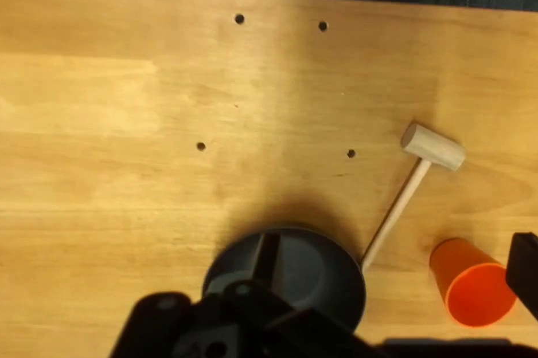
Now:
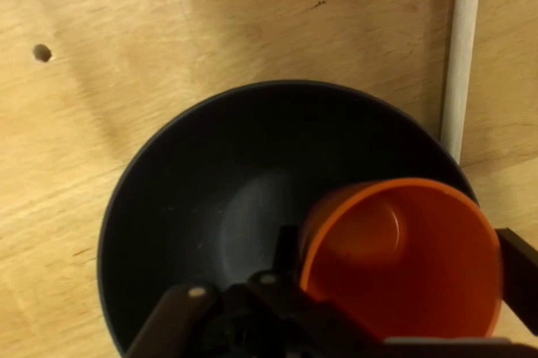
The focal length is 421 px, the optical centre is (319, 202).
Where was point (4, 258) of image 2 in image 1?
[138, 229]
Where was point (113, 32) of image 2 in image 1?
[240, 151]
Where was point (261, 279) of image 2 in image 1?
on the gripper
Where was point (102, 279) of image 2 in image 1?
[209, 275]
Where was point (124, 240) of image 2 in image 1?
[221, 260]
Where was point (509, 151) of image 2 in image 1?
[395, 265]
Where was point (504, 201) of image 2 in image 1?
[384, 285]
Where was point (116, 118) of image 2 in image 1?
[224, 188]
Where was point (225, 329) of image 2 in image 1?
on the gripper
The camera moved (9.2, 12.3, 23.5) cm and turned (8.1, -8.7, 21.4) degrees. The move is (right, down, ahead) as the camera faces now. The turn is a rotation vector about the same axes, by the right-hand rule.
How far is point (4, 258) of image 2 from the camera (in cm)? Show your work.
Match in image 1: (138, 229)
Lens distortion: small
Corrected for the turn = (138, 229) rotated by (-8.1, 8.7, -21.4) degrees = (237, 338)
Shift in x = 237 - 4 = 233 px
Pixels from centre = 237 - 319 = -82 px
Depth = (focal length * move right - pixels from centre * move ahead) / shift = (421 * 9.2 - (-82) * 23.5) / 233 = (3873.2 - (-1927)) / 233 = 5800.2 / 233 = 24.9 cm
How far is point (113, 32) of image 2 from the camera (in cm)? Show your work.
Match in image 1: (240, 151)
Lens distortion: small
Corrected for the turn = (240, 151) rotated by (-8.1, 8.7, -21.4) degrees = (302, 230)
Shift in y = 230 - 32 = 198 px
Pixels from centre = 230 - 202 = 28 px
Depth = (focal length * move down - pixels from centre * move ahead) / shift = (421 * 12.3 - 28 * 23.5) / 198 = (5178.3 - 658) / 198 = 4520.3 / 198 = 22.8 cm
